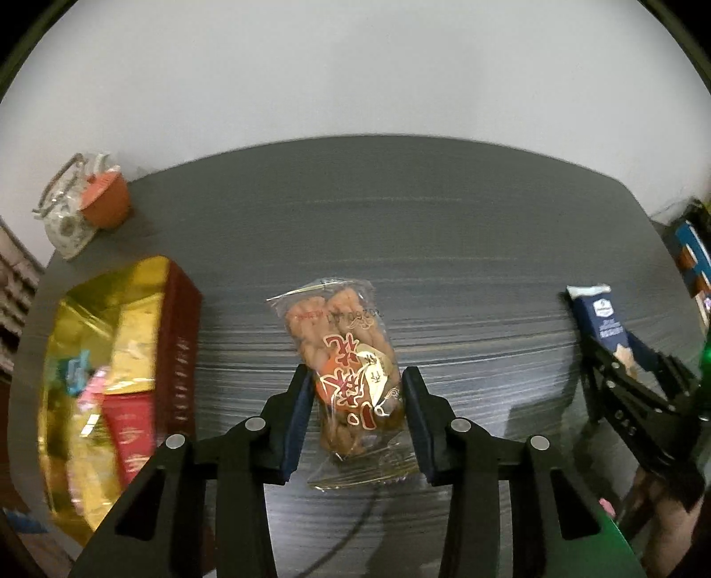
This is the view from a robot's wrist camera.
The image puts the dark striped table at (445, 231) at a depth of 23.7 centimeters.
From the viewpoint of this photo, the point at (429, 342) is 18.2 centimeters away.
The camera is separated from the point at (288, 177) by 29.0 centimeters.
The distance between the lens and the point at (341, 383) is 10.7 centimeters.
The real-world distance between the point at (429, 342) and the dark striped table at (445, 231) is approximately 11.2 centimeters.
